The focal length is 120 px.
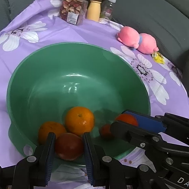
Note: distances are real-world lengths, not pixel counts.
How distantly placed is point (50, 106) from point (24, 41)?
225mm

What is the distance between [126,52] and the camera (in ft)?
1.450

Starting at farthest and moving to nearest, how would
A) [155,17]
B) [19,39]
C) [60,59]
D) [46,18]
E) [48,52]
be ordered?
1. [155,17]
2. [46,18]
3. [19,39]
4. [60,59]
5. [48,52]

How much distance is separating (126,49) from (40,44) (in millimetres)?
317

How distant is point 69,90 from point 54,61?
0.207 ft

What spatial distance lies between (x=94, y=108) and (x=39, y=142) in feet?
0.394

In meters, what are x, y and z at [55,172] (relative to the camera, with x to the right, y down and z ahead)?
(-0.045, 0.097, 0.127)

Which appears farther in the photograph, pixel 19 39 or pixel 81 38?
pixel 81 38

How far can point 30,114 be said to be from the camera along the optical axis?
0.587 feet

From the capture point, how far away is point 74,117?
0.173 metres

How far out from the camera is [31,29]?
36.3 cm

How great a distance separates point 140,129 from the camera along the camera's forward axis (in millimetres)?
113

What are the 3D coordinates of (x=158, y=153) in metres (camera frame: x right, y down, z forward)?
(0.055, 0.046, 0.084)

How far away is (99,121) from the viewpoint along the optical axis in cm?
22.1

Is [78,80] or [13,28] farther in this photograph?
[13,28]

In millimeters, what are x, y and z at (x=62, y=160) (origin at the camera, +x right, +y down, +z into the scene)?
(-28, 63, 104)

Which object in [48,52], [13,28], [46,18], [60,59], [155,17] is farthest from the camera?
[155,17]

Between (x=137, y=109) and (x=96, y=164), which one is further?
(x=137, y=109)

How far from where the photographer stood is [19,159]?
130 mm

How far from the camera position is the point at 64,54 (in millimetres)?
220

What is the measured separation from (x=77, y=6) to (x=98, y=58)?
336 mm

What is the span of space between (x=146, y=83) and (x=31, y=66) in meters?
0.309

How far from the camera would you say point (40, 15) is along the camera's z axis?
1.361 ft
